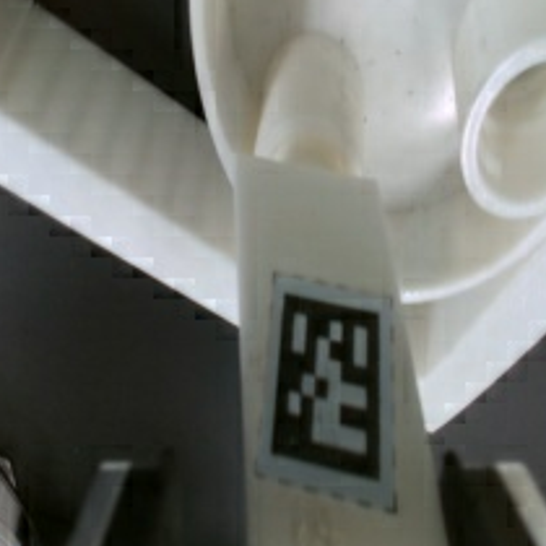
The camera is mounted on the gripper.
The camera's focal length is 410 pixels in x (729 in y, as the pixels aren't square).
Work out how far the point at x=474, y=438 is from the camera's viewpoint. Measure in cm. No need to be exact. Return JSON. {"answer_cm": 22}
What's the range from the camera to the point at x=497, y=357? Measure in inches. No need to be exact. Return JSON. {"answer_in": 5}
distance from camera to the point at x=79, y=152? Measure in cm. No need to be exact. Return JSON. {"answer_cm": 12}
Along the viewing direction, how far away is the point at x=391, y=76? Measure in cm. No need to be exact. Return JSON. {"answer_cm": 12}
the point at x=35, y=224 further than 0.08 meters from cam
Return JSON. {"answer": true}
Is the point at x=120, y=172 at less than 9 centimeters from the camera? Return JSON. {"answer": false}
